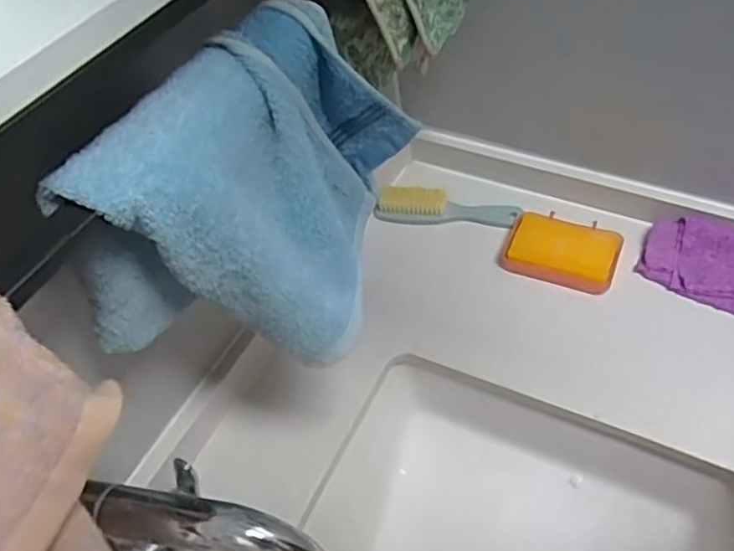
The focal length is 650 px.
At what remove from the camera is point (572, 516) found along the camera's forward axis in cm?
61.4

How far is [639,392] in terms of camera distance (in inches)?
22.32

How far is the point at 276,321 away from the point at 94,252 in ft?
0.347

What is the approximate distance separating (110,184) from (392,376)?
1.298 ft

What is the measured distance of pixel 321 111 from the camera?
0.426m

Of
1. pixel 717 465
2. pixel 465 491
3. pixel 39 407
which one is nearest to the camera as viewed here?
pixel 39 407

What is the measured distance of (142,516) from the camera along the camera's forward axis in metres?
0.320

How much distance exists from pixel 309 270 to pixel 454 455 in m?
0.335

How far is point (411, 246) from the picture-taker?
2.278 ft

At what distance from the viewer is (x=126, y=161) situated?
1.027 feet

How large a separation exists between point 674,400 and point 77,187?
0.495 m

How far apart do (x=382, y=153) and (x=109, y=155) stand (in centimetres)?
18.2

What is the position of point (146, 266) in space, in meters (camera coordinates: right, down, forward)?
(-0.118, -0.005, 0.373)

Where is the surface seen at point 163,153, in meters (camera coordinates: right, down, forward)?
(-0.093, -0.057, 0.318)

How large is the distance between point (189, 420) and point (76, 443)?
12.31 inches

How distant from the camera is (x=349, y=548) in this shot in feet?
2.158

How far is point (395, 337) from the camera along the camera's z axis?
628mm

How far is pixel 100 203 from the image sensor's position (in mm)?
308

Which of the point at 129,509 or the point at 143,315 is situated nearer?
the point at 129,509

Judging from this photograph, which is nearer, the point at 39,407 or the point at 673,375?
the point at 39,407

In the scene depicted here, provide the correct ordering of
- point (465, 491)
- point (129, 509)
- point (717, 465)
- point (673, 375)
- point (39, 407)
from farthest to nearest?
point (465, 491), point (673, 375), point (717, 465), point (129, 509), point (39, 407)

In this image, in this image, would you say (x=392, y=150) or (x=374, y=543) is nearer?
(x=392, y=150)

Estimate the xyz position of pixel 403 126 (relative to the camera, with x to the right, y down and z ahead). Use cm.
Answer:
(2.5, -9.6, 41.8)
